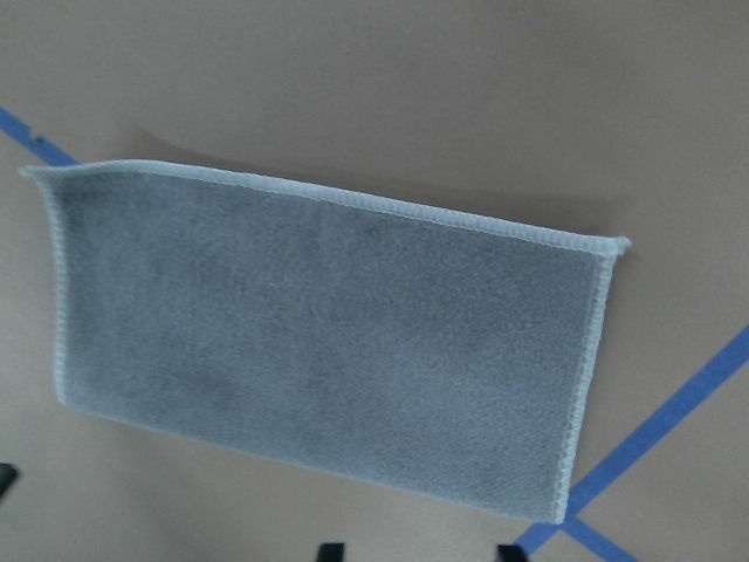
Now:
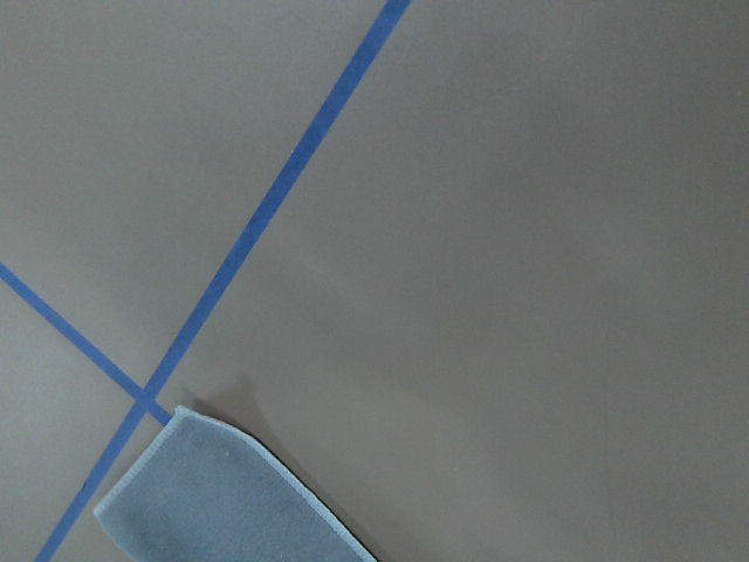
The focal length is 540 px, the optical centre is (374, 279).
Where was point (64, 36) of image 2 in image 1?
out of view
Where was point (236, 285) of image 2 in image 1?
out of view
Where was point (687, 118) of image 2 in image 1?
out of view
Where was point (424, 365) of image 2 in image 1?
out of view
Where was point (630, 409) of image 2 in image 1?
out of view
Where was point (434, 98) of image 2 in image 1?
out of view
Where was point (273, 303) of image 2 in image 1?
out of view
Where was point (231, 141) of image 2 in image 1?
out of view
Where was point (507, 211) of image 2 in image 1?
out of view
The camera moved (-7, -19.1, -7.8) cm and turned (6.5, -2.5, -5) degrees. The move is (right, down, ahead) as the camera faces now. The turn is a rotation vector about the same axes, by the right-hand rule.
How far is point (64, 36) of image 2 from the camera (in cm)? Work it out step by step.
Same point in image 1: out of view, so can't triangulate
Depth ~ 32.2 cm
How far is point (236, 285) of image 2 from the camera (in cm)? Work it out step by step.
Same point in image 1: out of view, so can't triangulate
Depth ~ 31.7 cm
